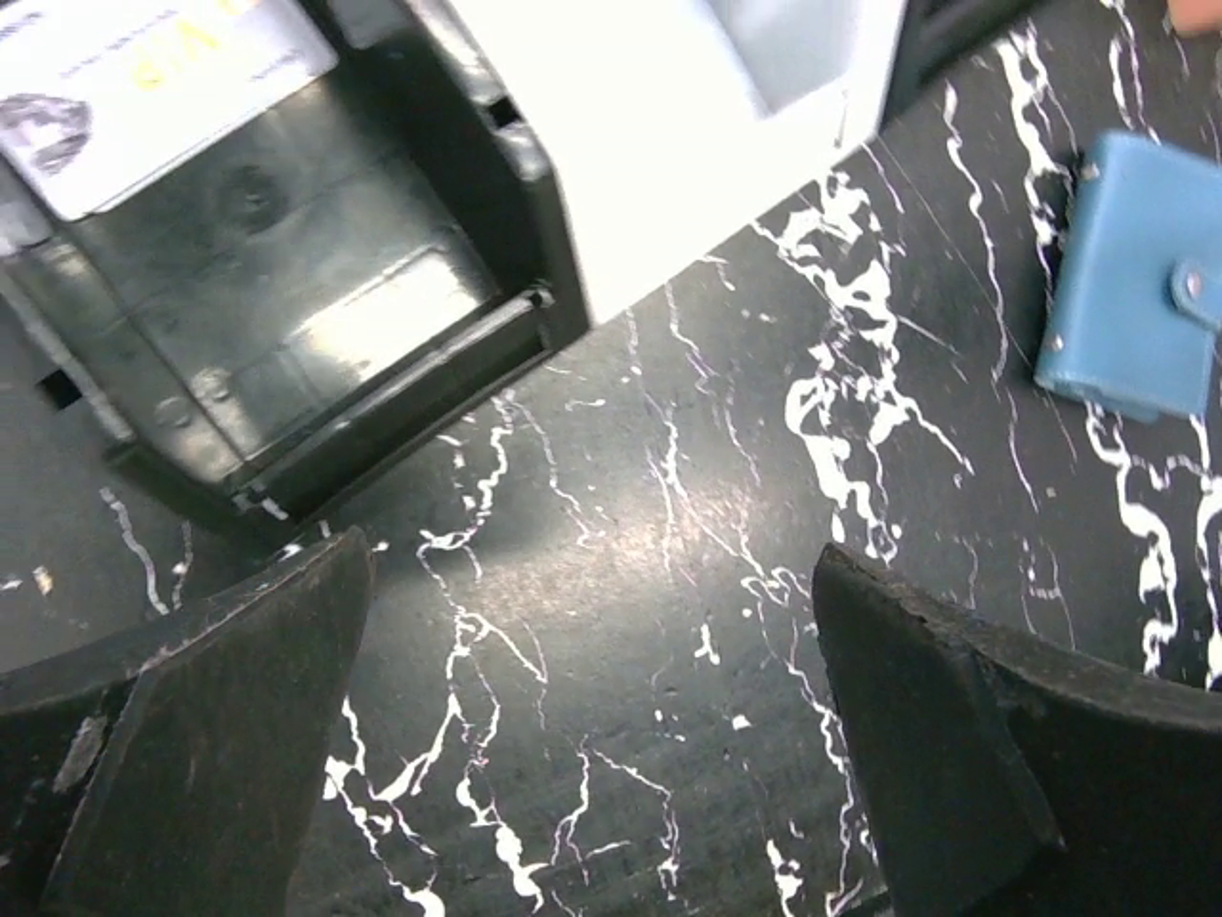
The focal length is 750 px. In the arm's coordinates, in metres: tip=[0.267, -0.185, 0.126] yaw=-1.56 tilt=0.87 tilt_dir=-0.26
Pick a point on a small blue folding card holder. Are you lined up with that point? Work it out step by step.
Small blue folding card holder: pixel (1135, 323)
Where the gripper would land if lowered vertically: (498, 505)
Offset right in the image ≈ 0.258 m
Offset up in the image ≈ 0.069 m
Image right, in the arm's axes = (cos(yaw), sin(yaw)) = (cos(-1.56), sin(-1.56)) = (0.011, -1.000)
Image up, in the arm's axes = (-sin(yaw), cos(yaw)) = (1.000, 0.011)
Move = offset right · image right + offset up · image up = 0.258 · (0.011, -1.000) + 0.069 · (1.000, 0.011) = (0.072, -0.257) m
Target = tip + move = (0.267, -0.185) + (0.072, -0.257) = (0.339, -0.442) m
Length of the move = √(0.072² + (-0.257)²) = 0.267 m
Lined up (within 0.02 m)? 0.267 ≥ 0.02, so no
